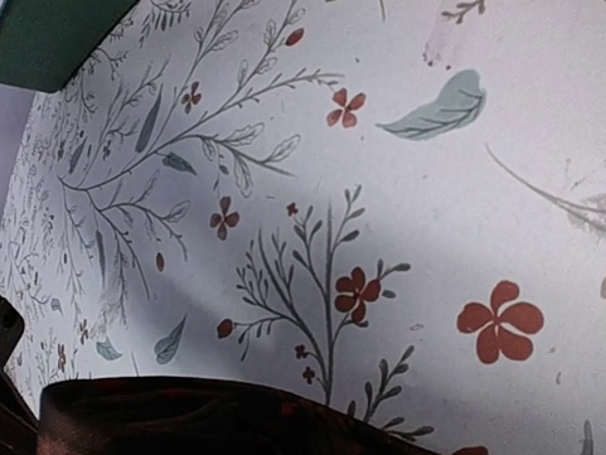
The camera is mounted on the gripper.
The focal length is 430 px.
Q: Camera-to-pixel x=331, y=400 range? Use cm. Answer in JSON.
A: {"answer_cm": 10.0}
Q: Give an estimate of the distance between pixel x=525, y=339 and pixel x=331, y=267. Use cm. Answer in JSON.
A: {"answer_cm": 5.1}
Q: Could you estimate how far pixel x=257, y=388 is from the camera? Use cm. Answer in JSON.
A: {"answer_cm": 11.0}
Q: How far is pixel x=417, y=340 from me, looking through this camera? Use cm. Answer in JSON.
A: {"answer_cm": 8.9}
